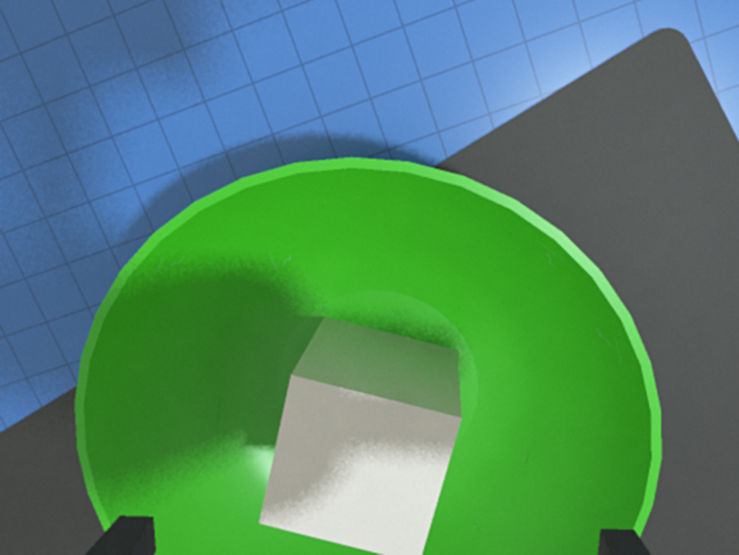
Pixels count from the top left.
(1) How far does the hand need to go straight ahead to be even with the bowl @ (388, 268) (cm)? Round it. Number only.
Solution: 10
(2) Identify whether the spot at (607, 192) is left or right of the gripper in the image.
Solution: right
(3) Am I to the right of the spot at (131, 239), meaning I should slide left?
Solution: yep
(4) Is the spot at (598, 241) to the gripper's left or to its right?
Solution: right
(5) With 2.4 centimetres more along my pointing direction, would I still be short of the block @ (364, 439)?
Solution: yep
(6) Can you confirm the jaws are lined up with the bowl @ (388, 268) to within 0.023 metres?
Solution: nope
